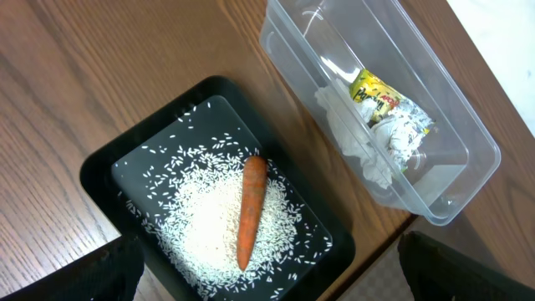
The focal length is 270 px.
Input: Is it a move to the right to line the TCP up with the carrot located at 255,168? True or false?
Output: false
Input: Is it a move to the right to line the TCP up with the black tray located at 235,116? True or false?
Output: false
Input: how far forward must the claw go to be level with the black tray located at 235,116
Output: 25.4 cm
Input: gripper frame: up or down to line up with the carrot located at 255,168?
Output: down
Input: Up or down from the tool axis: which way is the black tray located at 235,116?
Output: down
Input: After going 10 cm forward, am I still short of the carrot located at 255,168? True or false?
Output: true
